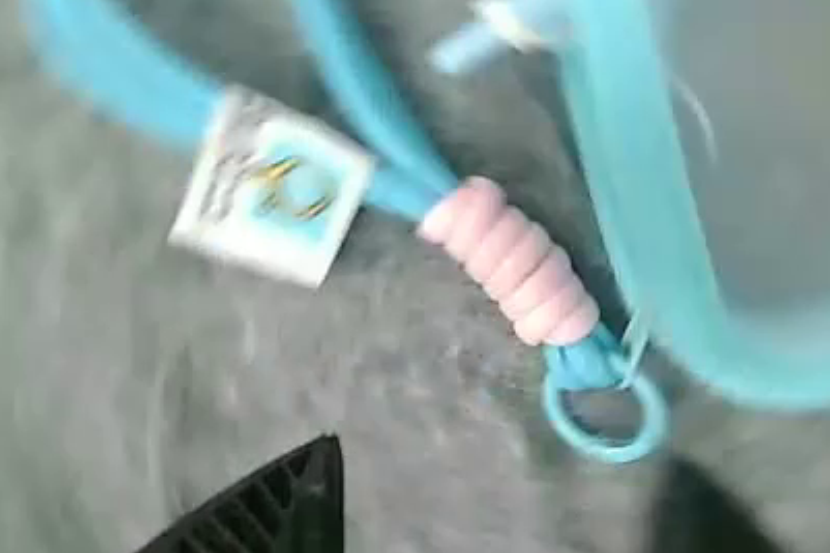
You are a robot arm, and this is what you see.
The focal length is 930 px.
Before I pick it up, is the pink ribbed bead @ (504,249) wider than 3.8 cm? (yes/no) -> no
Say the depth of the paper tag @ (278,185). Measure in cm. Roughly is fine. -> Depth: 18 cm.
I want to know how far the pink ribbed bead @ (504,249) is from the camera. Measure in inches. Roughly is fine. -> The depth is 7 in.
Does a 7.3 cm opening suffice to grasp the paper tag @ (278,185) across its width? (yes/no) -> yes
